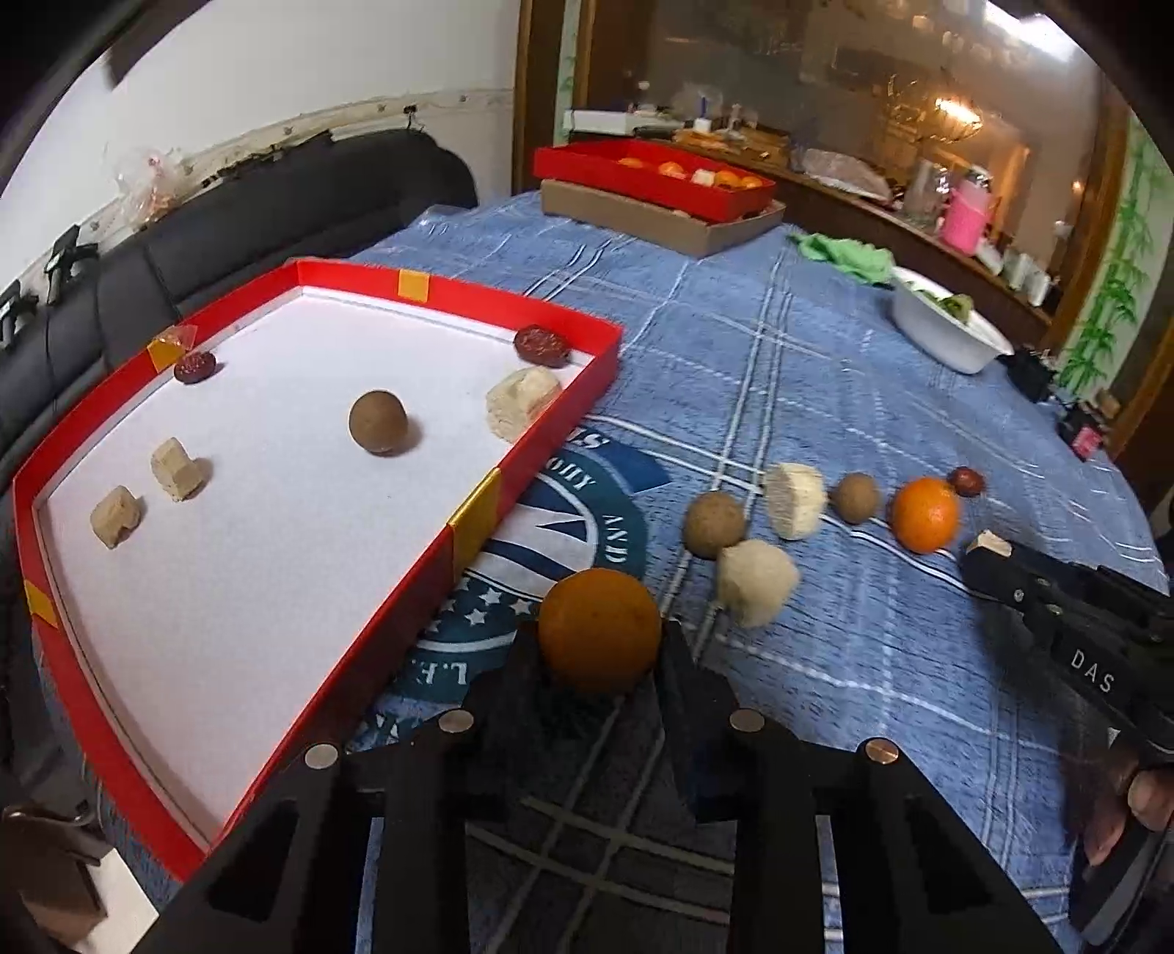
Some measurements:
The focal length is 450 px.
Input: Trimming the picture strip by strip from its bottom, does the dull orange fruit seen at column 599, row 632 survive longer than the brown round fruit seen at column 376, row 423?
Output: no
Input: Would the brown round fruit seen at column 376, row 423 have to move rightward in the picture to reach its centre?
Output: yes
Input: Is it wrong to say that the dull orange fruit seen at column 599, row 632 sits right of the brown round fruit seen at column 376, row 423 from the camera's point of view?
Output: no
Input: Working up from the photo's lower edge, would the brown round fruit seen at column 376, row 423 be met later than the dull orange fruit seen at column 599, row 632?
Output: yes
